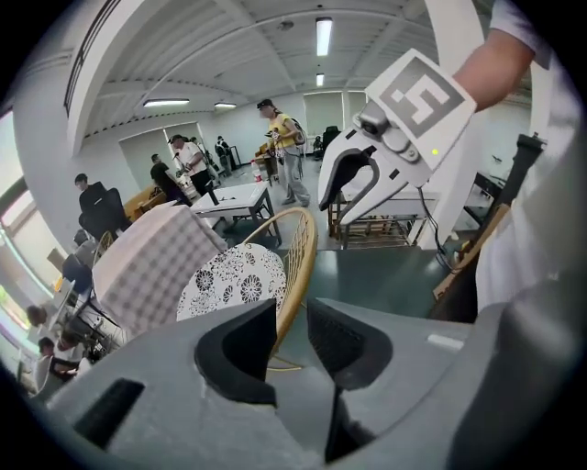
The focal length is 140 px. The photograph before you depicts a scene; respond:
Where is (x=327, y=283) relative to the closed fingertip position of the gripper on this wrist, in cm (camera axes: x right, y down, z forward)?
(22.7, 29.8, 80.4)

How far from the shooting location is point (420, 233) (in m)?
0.971

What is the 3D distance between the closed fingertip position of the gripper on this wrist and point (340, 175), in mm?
156

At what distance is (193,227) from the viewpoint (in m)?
0.673

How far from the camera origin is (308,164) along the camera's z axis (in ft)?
14.170

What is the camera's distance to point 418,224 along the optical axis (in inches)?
39.63

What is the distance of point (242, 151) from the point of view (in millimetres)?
5484

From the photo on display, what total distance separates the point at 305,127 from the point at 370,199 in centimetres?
645.9

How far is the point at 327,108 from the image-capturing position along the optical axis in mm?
4433

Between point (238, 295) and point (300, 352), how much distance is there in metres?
0.512

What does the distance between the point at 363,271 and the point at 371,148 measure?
0.985 metres

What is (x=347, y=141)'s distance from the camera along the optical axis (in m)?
0.143

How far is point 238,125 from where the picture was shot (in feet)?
15.487

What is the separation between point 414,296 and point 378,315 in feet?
3.439

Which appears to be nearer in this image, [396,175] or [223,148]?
[396,175]

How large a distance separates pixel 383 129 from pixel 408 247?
4.268ft

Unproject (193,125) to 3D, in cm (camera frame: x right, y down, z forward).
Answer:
(-398.0, -424.7, 391.3)

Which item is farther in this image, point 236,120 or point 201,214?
point 236,120

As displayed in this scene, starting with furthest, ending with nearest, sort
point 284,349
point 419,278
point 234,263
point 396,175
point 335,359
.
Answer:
point 419,278
point 284,349
point 234,263
point 396,175
point 335,359

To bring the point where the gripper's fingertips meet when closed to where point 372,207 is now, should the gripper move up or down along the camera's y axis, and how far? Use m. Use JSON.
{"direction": "up", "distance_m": 0.083}

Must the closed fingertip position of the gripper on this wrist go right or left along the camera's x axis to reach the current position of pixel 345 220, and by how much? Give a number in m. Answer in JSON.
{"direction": "right", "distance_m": 0.058}

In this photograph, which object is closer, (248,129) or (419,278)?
(419,278)

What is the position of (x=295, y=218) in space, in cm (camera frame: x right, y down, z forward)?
(2.8, -20.8, 207.6)

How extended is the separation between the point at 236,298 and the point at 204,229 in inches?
20.85

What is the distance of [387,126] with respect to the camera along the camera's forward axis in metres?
0.098

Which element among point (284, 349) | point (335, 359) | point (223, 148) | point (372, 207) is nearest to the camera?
point (335, 359)

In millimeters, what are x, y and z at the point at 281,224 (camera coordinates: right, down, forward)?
(-189, -122, 2027)
